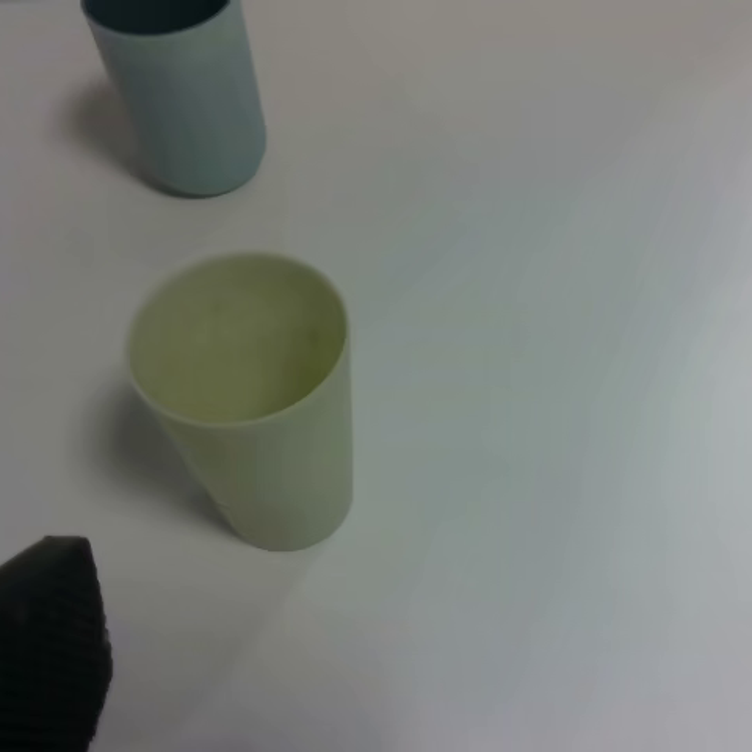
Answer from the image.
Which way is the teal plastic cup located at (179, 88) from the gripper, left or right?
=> Left, no doubt.
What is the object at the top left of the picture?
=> A blue-grey cup
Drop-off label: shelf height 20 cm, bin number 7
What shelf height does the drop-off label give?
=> 20 cm
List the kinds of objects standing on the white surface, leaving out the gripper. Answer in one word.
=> Cups
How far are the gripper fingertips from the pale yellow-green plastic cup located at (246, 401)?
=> About 28 cm from the pale yellow-green plastic cup located at (246, 401).
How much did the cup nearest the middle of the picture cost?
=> Can't tell from the photo
